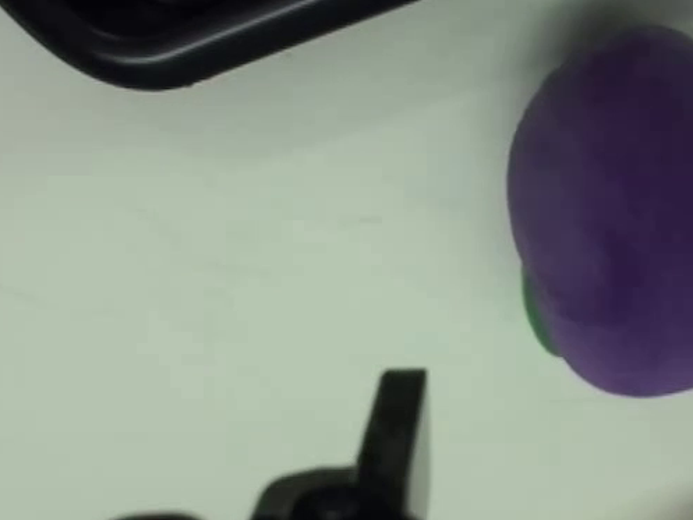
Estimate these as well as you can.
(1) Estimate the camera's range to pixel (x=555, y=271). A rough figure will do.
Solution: 216 millimetres
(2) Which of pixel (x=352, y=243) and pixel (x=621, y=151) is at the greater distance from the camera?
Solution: Pixel (x=352, y=243)
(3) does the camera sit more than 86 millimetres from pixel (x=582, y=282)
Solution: Yes
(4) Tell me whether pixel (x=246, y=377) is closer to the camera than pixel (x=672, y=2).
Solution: No
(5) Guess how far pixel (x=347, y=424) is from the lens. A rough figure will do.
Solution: 329 millimetres
